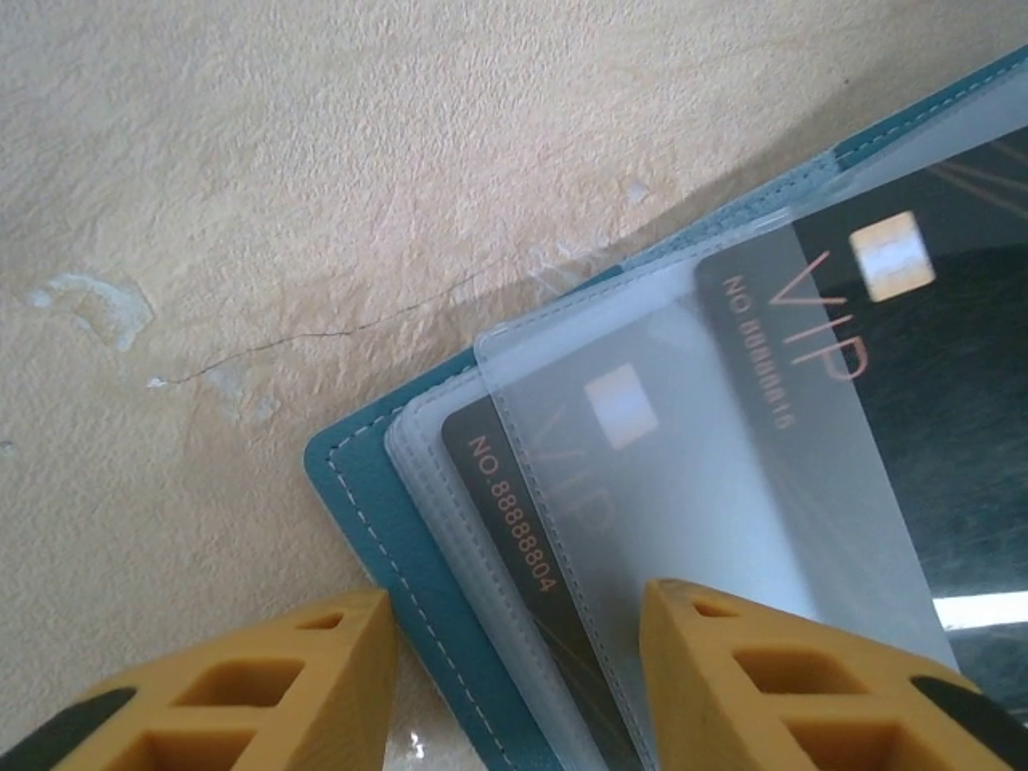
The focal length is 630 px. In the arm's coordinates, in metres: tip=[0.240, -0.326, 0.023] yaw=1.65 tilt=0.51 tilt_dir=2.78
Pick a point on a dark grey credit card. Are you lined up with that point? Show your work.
Dark grey credit card: at (476, 442)
Spot straight below the gripper: (513, 609)
Offset right in the picture ≈ -0.006 m
Offset up in the picture ≈ 0.026 m
Picture right, in the arm's axes = (cos(yaw), sin(yaw)) = (cos(1.65), sin(1.65)) = (-0.079, 0.997)
Picture up, in the arm's axes = (-sin(yaw), cos(yaw)) = (-0.997, -0.079)
Move = offset right · picture right + offset up · picture up = -0.006 · (-0.079, 0.997) + 0.026 · (-0.997, -0.079) = (-0.025, -0.008) m
Goal = tip + move = (0.240, -0.326) + (-0.025, -0.008) = (0.215, -0.334) m
Length of the move = √((-0.025)² + (-0.008)²) = 0.026 m
Lined up (within 0.02 m)? 0.026 ≥ 0.02, so no
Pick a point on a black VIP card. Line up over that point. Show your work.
Black VIP card: at (893, 304)
Spot straight below the gripper: (513, 609)
Offset right in the picture ≈ 0.060 m
Offset up in the picture ≈ 0.046 m
Picture right, in the arm's axes = (cos(yaw), sin(yaw)) = (cos(1.65), sin(1.65)) = (-0.079, 0.997)
Picture up, in the arm's axes = (-sin(yaw), cos(yaw)) = (-0.997, -0.079)
Move = offset right · picture right + offset up · picture up = 0.060 · (-0.079, 0.997) + 0.046 · (-0.997, -0.079) = (-0.051, 0.056) m
Goal = tip + move = (0.240, -0.326) + (-0.051, 0.056) = (0.189, -0.270) m
Length of the move = √((-0.051)² + 0.056²) = 0.076 m
Lined up already (within 0.02 m)? 0.076 ≥ 0.02, so no
